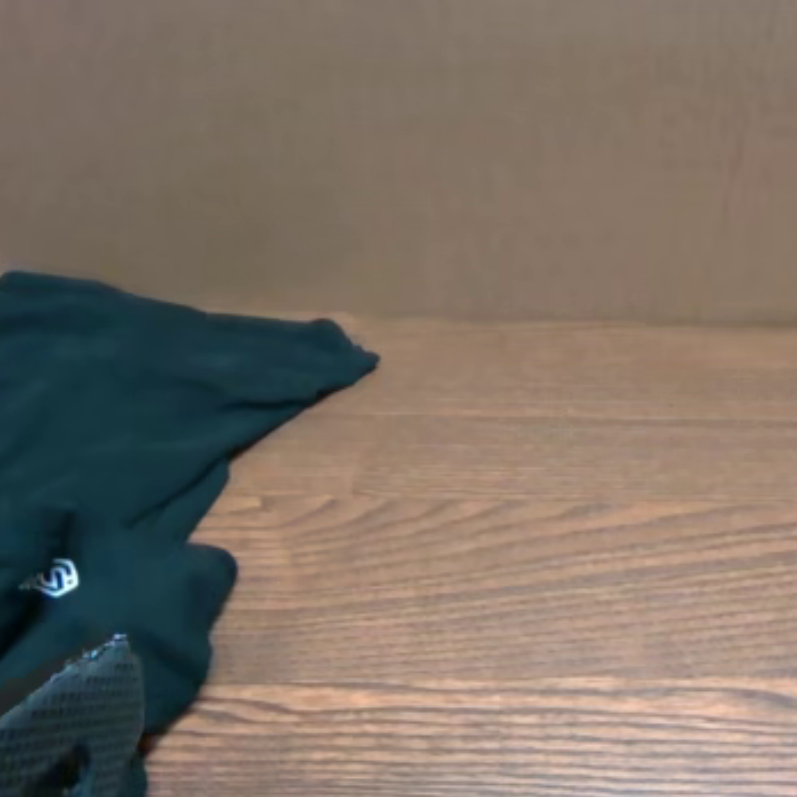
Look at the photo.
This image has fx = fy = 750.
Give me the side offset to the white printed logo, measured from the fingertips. I'd say 0.185 metres left.
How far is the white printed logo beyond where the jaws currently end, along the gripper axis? 0.172 metres.
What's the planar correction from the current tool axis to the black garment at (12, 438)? You'd move 0.259 metres left and 0.112 metres down.
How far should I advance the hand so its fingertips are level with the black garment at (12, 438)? Roughly 0.274 metres ahead of the tips.
